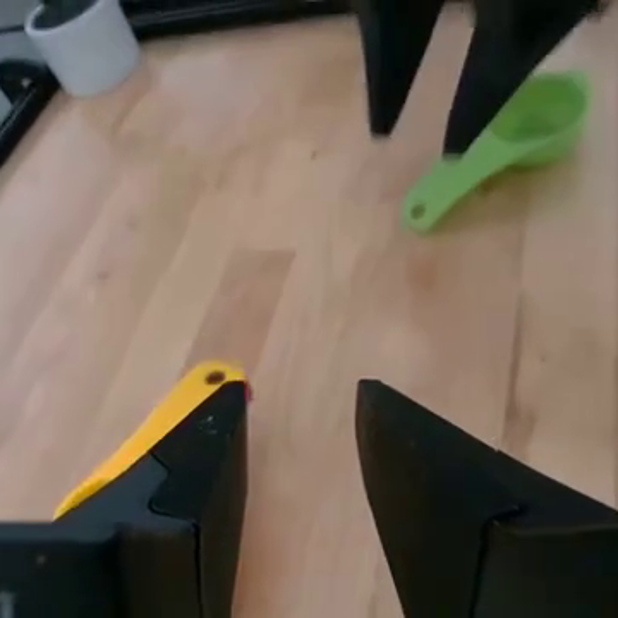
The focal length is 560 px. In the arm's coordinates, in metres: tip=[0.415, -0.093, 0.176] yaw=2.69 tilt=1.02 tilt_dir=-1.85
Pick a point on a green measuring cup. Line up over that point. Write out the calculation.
Green measuring cup: at (531, 134)
Going straight down, the gripper lands at: (381, 592)
Offset right in the image ≈ 0.134 m
Offset up in the image ≈ 0.255 m
Image right, in the arm's axes = (cos(yaw), sin(yaw)) = (cos(2.69), sin(2.69)) = (-0.900, 0.436)
Image up, in the arm's axes = (-sin(yaw), cos(yaw)) = (-0.436, -0.900)
Move = offset right * image right + offset up * image up = 0.134 * (-0.900, 0.436) + 0.255 * (-0.436, -0.900) = (-0.232, -0.171) m
New position = tip + move = (0.415, -0.093) + (-0.232, -0.171) = (0.183, -0.264) m
Distance to move = sqrt((-0.232)^2 + (-0.171)^2) = 0.288 m
Lined up before moving (within 0.02 m)? 0.288 >= 0.02, so no
